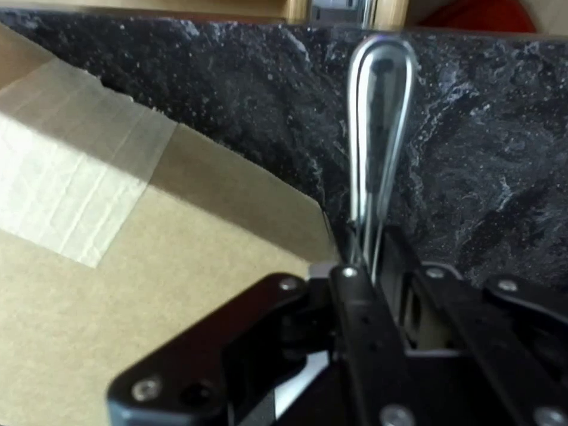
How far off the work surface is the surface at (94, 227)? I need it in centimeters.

8.8 cm.

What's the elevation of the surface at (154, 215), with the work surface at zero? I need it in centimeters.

8.6 cm.

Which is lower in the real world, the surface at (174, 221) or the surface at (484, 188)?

The surface at (484, 188).

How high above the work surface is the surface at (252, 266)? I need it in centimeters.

8.6 cm.

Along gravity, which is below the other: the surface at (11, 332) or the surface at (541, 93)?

The surface at (541, 93).

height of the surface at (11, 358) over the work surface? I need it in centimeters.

9.2 cm.

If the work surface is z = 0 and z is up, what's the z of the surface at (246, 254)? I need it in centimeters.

8.6 cm.

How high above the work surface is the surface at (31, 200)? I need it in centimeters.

8.9 cm.

